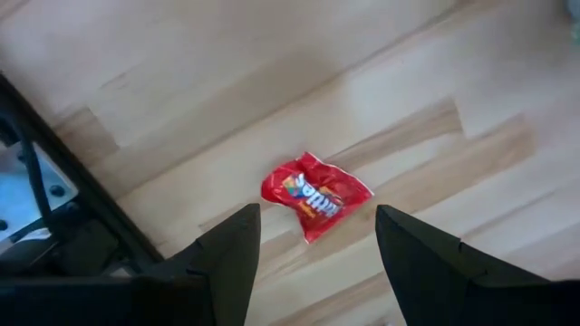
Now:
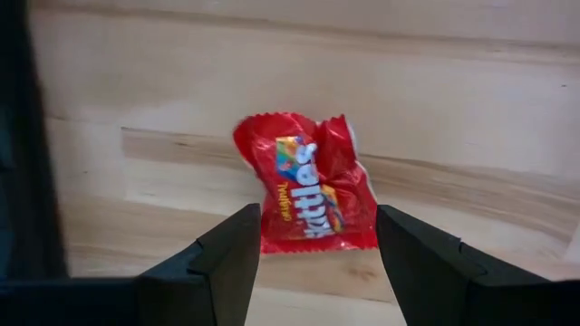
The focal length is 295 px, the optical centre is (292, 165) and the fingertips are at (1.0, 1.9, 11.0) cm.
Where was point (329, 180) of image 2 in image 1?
[320, 184]
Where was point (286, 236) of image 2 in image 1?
[319, 223]
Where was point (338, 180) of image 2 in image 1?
[325, 181]
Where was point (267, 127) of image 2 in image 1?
[274, 180]
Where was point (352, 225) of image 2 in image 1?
[347, 196]
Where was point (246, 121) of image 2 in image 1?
[263, 184]
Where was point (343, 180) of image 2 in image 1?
[327, 179]
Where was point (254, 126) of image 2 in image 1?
[268, 184]
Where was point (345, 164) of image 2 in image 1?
[323, 171]
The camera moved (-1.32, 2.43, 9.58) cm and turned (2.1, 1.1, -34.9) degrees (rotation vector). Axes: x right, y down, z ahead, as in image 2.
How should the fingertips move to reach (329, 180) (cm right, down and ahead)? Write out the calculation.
Same point in image 1: (320, 184)
Lens distortion: small
With the camera's turn undone = (320, 184) rotated by (-2.1, -1.1, 34.9) degrees = (296, 205)
Parallax in x = 296 − 329 = -33 px
Pixels from centre = 296 − 292 = 4 px
Depth = (focal length × move right − pixels from centre × move ahead) / parallax = (295 × (-1.32) − 4 × 9.58) / (-33) = (-389.4 − 38.32) / (-33) = -427.72 / (-33) = 13.0 cm
Right of the camera = (x − centre x) × depth / focal length = (329 − 292) × 13.0 / 295 = 1.6 cm
Down from the camera = (y − centre y) × depth / focal length = (180 − 165) × 13.0 / 295 = 0.7 cm
From the fingertips = (right, down, depth) − fingertips = (1.6, 0.7, 13.0) − (1.0, 1.9, 11.0) = (0.6, -1.2, 2.0) cm
Would the fingertips close on that exact spot? no
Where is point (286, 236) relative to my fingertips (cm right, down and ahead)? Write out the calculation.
Same point in image 1: (319, 223)
Lens distortion: small
With the camera's turn undone = (319, 223) rotated by (-2.1, -1.1, 34.9) degrees = (272, 237)
Parallax in x = 272 − 286 = -14 px
Pixels from centre = 272 − 292 = -20 px
Depth = (focal length × move right − pixels from centre × move ahead) / parallax = (295 × (-1.32) − (-20) × 9.58) / (-14) = (-389.4 − (-191.6)) / (-14) = -197.8 / (-14) = 14.1 cm
Right of the camera = (x − centre x) × depth / focal length = (286 − 292) × 14.1 / 295 = -0.3 cm
Down from the camera = (y − centre y) × depth / focal length = (236 − 165) × 14.1 / 295 = 3.4 cm
From the fingertips = (right, down, depth) − fingertips = (-0.3, 3.4, 14.1) − (1.0, 1.9, 11.0) = (-1.3, 1.5, 3.1) cm
Would the fingertips close on that exact spot? no
